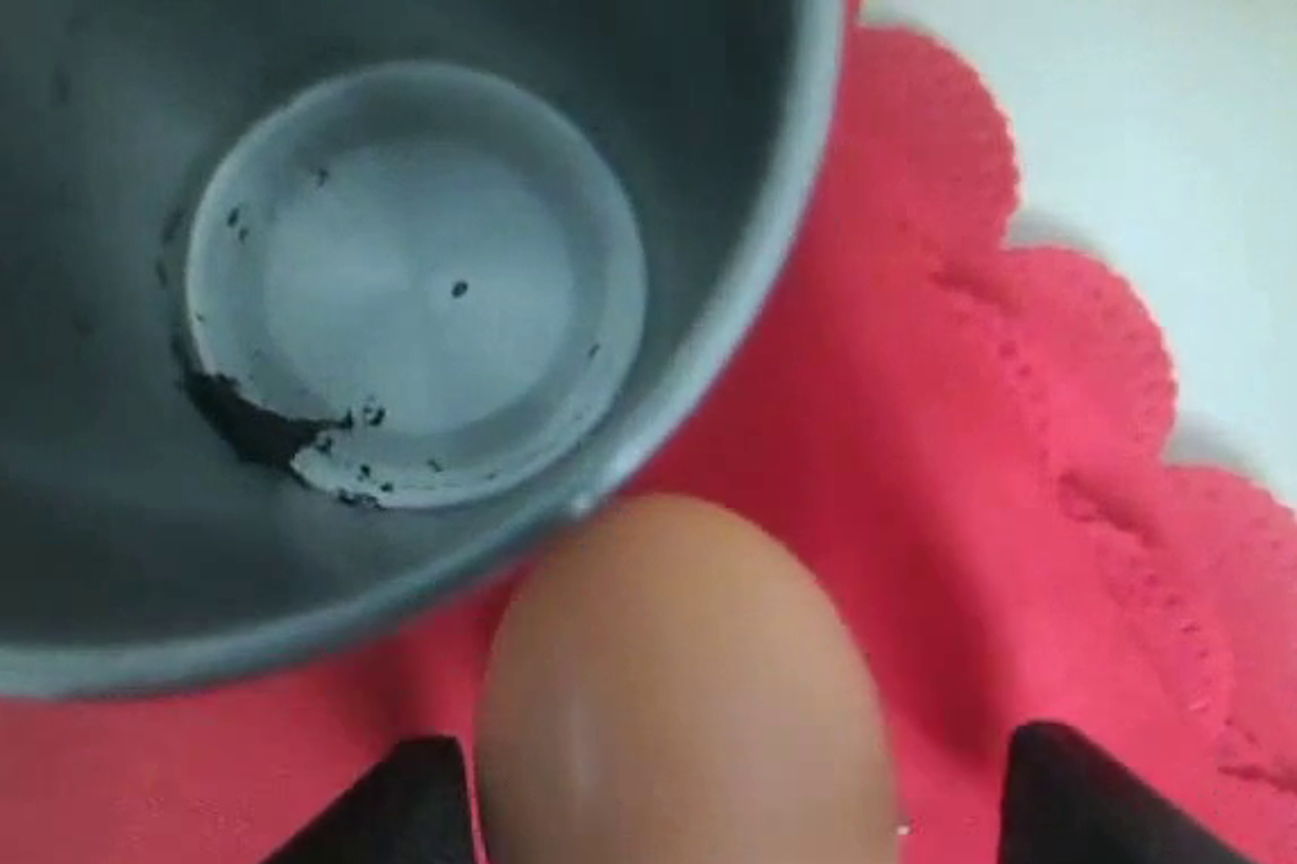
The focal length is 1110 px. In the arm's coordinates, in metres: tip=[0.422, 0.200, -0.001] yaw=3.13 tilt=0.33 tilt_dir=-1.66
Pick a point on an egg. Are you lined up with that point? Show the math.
Egg: at (679, 772)
Spot straight below the gripper: (735, 813)
Error right in the picture ≈ -0.006 m
Error up in the picture ≈ 0.010 m
Picture right, in the arm's axes = (cos(yaw), sin(yaw)) = (cos(3.13), sin(3.13)) = (-1.000, 0.012)
Picture up, in the arm's axes = (-sin(yaw), cos(yaw)) = (-0.012, -1.000)
Move = error right × picture right + error up × picture up = -0.006 × (-1.000, 0.012) + 0.010 × (-0.012, -1.000) = (0.006, -0.010) m
Target = tip + move = (0.422, 0.200) + (0.006, -0.010) = (0.428, 0.190) m
Length of the move = √(0.006² + (-0.010)²) = 0.012 m
Lined up (within 0.02 m)? 0.012 < 0.02, so yes
